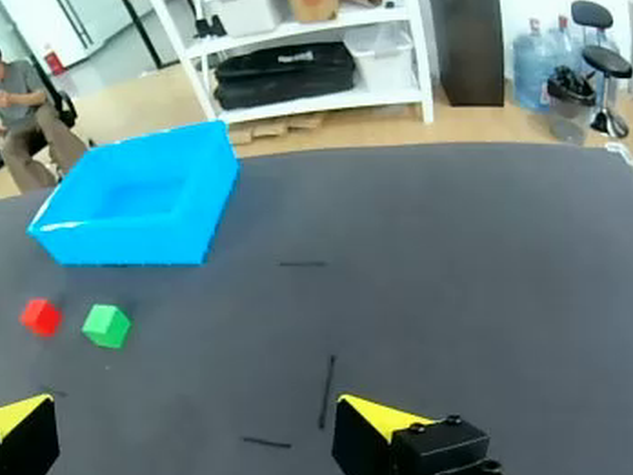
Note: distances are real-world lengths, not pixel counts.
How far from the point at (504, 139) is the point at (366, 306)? 1.61 m
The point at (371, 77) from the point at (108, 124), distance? 2.07 m
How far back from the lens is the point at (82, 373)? 0.30 m
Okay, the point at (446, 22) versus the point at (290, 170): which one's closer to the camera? the point at (290, 170)
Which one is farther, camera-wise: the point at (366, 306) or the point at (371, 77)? the point at (371, 77)
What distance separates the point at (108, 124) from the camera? 2.59 m
